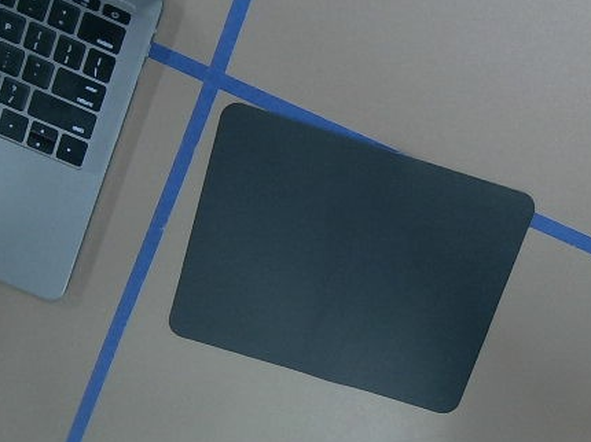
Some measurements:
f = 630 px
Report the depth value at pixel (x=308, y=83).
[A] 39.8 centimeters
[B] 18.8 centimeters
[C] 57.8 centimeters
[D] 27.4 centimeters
[A]
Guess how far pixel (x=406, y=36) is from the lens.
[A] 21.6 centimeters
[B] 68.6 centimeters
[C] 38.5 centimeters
[C]
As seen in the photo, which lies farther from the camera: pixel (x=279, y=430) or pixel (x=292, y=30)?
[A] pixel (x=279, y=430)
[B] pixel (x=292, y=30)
[A]
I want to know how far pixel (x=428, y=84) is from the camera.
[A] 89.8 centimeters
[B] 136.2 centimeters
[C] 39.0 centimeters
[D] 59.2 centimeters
[C]
